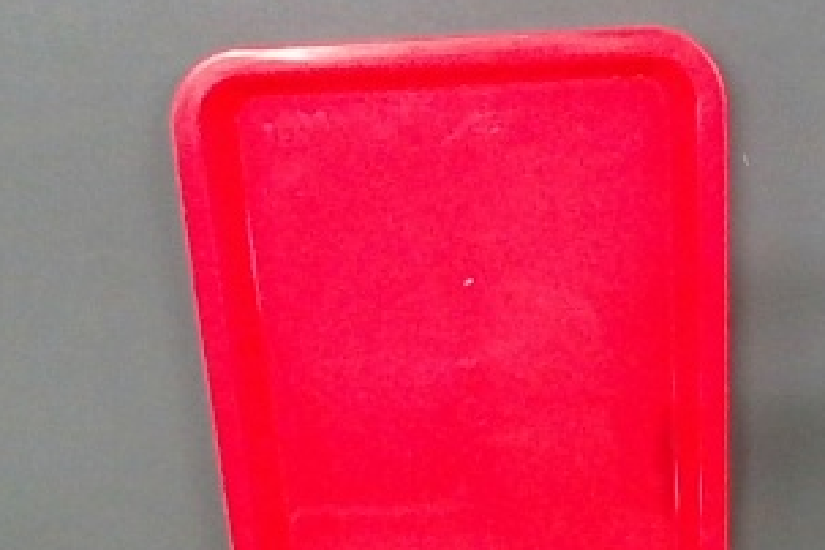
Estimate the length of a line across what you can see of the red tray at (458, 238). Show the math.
Real span ≈ 26.9 cm
Opposite edges: (206, 355), (726, 338)
Span in pixels = √((726 − 206)² + (355 − 338)²) = 520 px
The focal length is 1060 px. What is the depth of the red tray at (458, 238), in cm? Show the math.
Distance = focal length × real span / span in pixels = 1060 × 26.9 / 520 = 54.8 cm
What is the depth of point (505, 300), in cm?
55.1
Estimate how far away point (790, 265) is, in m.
0.55
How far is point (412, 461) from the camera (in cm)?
57.7
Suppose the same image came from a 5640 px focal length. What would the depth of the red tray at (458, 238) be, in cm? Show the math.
Distance = focal length × real span / span in pixels = 5640 × 26.9 / 520 = 291.8 cm
